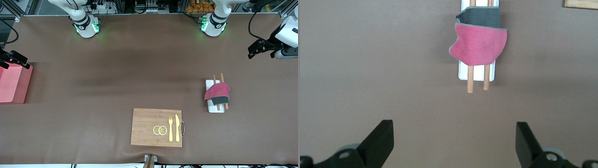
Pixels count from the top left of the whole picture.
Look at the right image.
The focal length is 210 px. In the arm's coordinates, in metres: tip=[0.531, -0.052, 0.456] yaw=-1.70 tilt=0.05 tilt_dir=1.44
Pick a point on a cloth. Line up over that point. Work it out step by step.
Cloth: pixel (478, 45)
Going straight down, the gripper lands at: (470, 68)
Error right in the image ≈ 0.020 m
Error up in the image ≈ 0.054 m
Image right, in the arm's axes = (cos(yaw), sin(yaw)) = (cos(-1.70), sin(-1.70)) = (-0.129, -0.992)
Image up, in the arm's axes = (-sin(yaw), cos(yaw)) = (0.992, -0.129)
Move = error right × image right + error up × image up = 0.020 × (-0.129, -0.992) + 0.054 × (0.992, -0.129) = (0.051, -0.027) m
Target = tip + move = (0.531, -0.052) + (0.051, -0.027) = (0.582, -0.079) m
Distance to move = √(0.051² + (-0.027)²) = 0.058 m
Lined up before moving (within 0.02 m)? 0.058 ≥ 0.02, so no
